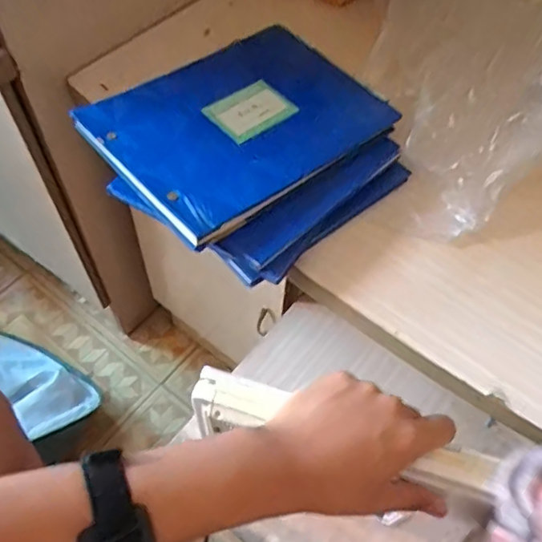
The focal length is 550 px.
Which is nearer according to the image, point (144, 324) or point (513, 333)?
point (513, 333)

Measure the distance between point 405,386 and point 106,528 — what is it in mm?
433

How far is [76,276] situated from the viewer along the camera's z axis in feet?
4.898

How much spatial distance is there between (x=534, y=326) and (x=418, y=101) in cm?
25.7

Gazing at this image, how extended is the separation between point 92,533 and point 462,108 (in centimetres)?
49.4

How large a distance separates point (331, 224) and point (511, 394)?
0.707ft

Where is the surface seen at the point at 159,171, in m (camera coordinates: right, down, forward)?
(-0.101, -0.091, 0.499)

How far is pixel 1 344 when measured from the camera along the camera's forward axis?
1094mm

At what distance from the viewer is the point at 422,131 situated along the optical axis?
1.826ft

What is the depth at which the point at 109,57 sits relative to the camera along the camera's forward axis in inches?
26.28

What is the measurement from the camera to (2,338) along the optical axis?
43.71 inches

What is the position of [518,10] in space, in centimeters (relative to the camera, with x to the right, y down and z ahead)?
(24.2, -25.5, 53.5)

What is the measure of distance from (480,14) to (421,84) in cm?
8.4

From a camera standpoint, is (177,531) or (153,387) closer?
(177,531)

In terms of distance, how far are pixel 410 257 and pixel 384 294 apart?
5.1 cm

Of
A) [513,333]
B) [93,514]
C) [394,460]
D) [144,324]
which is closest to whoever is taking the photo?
[93,514]

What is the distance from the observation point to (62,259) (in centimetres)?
147.3

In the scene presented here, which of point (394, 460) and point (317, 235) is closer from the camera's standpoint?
point (394, 460)

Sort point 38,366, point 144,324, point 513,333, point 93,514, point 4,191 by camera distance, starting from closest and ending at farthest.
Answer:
1. point 93,514
2. point 513,333
3. point 38,366
4. point 144,324
5. point 4,191

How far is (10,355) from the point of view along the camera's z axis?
3.481 ft

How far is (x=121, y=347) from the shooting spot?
3.760 ft

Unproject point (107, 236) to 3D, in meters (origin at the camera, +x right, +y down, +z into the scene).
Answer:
(-0.291, -0.061, 0.978)

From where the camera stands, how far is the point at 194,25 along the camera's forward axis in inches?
27.94
